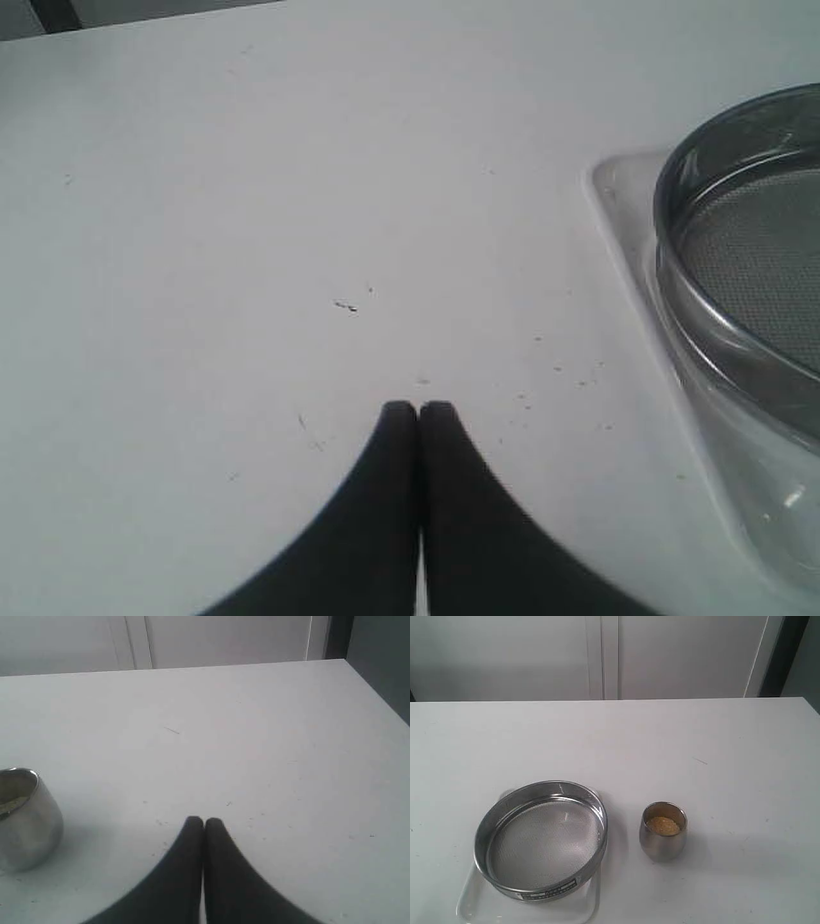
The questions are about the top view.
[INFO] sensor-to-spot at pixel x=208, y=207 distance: 39.7 centimeters
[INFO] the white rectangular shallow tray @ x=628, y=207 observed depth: 34.8 centimeters
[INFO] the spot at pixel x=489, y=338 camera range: 29.3 centimeters
